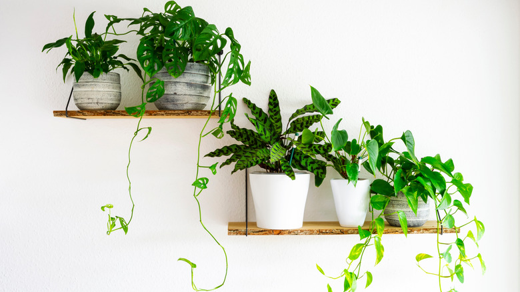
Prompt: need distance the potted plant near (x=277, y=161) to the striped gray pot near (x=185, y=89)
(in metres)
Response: 0.32 meters

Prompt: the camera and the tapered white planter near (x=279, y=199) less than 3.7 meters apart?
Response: yes

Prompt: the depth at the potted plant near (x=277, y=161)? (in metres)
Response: 1.56 meters

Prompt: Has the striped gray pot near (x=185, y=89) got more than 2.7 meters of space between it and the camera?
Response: no

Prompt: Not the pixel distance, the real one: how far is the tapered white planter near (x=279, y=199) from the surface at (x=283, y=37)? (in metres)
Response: 0.51 meters

